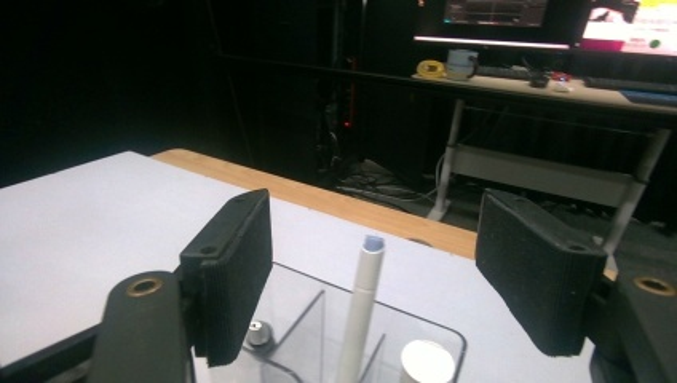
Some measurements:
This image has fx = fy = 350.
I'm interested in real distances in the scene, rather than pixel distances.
* **Euclidean point (50, 281)–point (16, 197):** 8.9 inches.
* **camera-to-point (645, 351) distance:** 1.9 inches.
* **camera depth of point (16, 197):** 18.6 inches.
* **range point (446, 21) to point (285, 272):** 61.4 inches.
* **point (270, 50) camera range:** 57.3 inches.
* **closest to lens, point (50, 281) or point (285, 272):** Point (285, 272).
* **estimated depth of point (446, 21):** 58.2 inches.
* **distance point (229, 112) to point (270, 50):** 12.5 inches.
